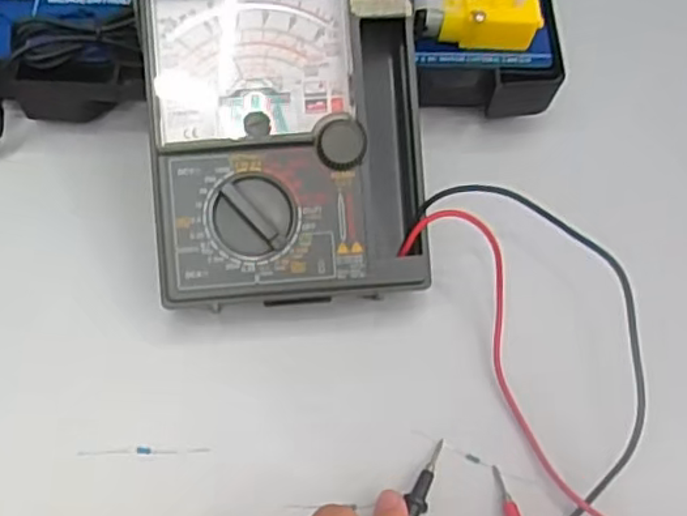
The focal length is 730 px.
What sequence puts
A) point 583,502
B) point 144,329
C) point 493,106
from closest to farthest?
point 583,502 → point 144,329 → point 493,106

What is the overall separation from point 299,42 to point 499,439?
200mm

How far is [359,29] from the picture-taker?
336 mm

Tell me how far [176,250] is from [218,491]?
108 millimetres

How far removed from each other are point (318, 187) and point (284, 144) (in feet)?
0.079

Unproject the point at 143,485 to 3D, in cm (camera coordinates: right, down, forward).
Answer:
(-8.9, 10.1, 31.4)

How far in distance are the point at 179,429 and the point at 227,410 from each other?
0.076ft

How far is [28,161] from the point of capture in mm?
385

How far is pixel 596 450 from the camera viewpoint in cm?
33.6

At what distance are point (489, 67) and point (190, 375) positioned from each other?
0.695ft

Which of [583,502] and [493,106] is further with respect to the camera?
[493,106]

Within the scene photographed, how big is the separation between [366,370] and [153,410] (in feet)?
0.329

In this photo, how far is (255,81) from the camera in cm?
33.5

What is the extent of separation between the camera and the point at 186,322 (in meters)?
0.349

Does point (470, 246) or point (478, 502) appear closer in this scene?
point (478, 502)

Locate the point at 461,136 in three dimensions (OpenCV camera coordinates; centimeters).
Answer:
(6.5, -6.7, 41.6)

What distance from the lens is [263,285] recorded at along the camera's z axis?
327mm

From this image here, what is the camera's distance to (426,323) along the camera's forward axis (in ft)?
1.169

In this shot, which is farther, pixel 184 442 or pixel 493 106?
pixel 493 106

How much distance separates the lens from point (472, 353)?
349 mm

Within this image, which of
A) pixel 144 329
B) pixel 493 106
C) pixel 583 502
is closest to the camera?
pixel 583 502

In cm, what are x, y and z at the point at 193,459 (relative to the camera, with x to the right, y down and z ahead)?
(-6.7, 9.0, 32.0)

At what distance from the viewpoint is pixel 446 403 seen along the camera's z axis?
337 millimetres
